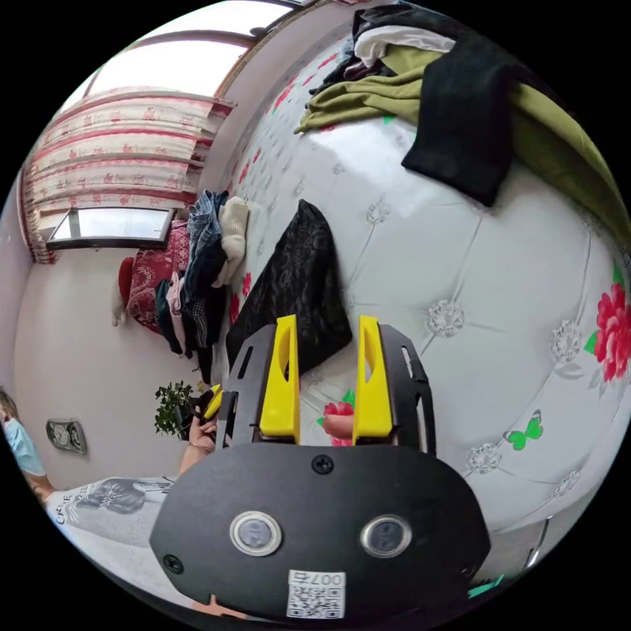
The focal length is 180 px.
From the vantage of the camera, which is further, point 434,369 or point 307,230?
point 307,230

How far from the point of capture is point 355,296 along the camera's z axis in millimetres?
204

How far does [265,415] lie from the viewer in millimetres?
64

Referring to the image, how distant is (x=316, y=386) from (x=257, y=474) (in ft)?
0.714

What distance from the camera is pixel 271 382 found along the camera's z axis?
76 mm

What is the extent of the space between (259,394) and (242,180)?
1.039m

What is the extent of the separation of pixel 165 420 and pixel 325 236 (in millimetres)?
1297

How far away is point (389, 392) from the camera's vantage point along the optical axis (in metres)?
0.070

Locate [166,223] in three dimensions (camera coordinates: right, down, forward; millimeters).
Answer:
(-1347, -888, 1201)

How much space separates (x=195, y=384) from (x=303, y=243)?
1589 mm

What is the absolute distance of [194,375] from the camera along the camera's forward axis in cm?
135.9

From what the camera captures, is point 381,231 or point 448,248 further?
point 381,231

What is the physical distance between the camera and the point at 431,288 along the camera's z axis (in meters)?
0.139

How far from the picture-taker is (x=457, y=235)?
0.118 metres

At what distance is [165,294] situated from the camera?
598 millimetres

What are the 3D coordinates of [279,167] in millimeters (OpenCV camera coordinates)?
(-100, -423, 397)

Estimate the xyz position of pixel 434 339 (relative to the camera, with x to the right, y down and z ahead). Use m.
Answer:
(0.101, 0.015, 0.137)

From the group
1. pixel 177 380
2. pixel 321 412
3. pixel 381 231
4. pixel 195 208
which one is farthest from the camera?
pixel 177 380

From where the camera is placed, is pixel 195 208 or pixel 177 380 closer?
pixel 195 208

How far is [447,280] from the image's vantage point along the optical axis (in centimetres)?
12.8

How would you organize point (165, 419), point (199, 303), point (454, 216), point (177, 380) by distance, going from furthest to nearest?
1. point (177, 380)
2. point (165, 419)
3. point (199, 303)
4. point (454, 216)

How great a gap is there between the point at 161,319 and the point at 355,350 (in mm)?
713

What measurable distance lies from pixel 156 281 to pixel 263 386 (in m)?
1.530
